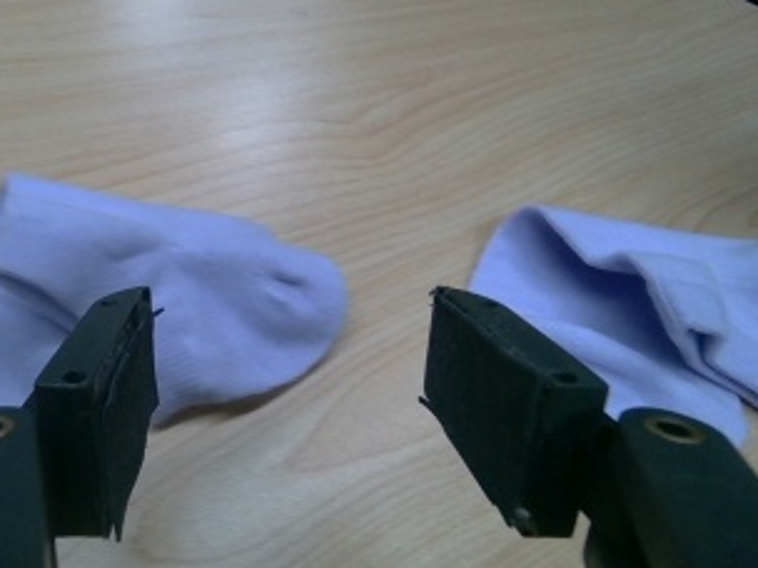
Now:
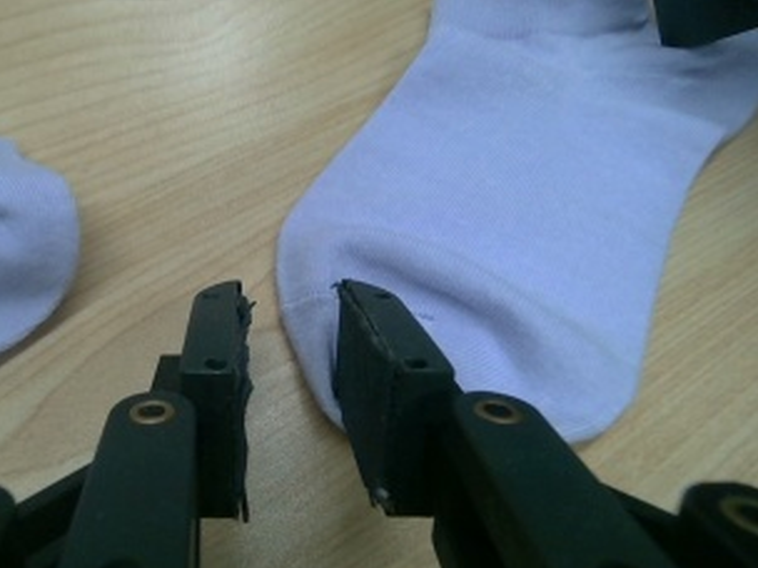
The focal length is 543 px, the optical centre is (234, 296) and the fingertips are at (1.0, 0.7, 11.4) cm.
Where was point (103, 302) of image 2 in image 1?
[350, 352]
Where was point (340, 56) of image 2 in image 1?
[488, 178]
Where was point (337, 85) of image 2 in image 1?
[489, 203]
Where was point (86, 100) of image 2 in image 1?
[304, 199]
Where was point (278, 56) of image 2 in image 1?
[440, 176]
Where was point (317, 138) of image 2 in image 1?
[480, 242]
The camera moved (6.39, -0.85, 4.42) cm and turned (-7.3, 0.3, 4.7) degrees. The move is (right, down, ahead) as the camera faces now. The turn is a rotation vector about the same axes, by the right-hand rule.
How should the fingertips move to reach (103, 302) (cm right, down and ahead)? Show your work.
Same point in image 1: (350, 352)
Lens distortion: small
Corrected for the turn = (350, 352) rotated by (7.3, -0.3, -4.7) degrees = (348, 273)
Shift in x = 348 − 103 = 245 px
Pixels from centre = 348 − 234 = 114 px
Depth = (focal length × move right − pixels from centre × move ahead) ÷ shift = (543 × 6.39 − 114 × 4.42) ÷ 245 = (3469.77 − 503.88) ÷ 245 = 2965.89 ÷ 245 = 12.1 cm
Right of the camera = (x − centre x) × depth ÷ focal length = (103 − 234) × 12.1 ÷ 543 = -2.9 cm
Down from the camera = (y − centre y) × depth ÷ focal length = (302 − 296) × 12.1 ÷ 543 = 0.1 cm
From the fingertips = (right, down, depth) − fingertips = (-2.9, 0.1, 12.1) − (1.0, 0.7, 11.4) = (-3.9, -0.6, 0.7) cm
Between the fingers? maybe
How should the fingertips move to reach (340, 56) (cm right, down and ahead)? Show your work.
Same point in image 1: (488, 178)
Lens distortion: small
Corrected for the turn = (488, 178) rotated by (7.3, -0.3, -4.7) degrees = (481, 82)
Shift in x = 481 − 340 = 141 px
Pixels from centre = 481 − 234 = 247 px
Depth = (focal length × move right − pixels from centre × move ahead) ÷ shift = (543 × 6.39 − 247 × 4.42) ÷ 141 = (3469.77 − 1091.74) ÷ 141 = 2378.03 ÷ 141 = 16.9 cm
Right of the camera = (x − centre x) × depth ÷ focal length = (340 − 234) × 16.9 ÷ 543 = 3.3 cm
Down from the camera = (y − centre y) × depth ÷ focal length = (56 − 296) × 16.9 ÷ 543 = -7.5 cm
From the fingertips = (right, down, depth) − fingertips = (3.3, -7.5, 16.9) − (1.0, 0.7, 11.4) = (2.3, -8.2, 5.5) cm
Between the fingers? no
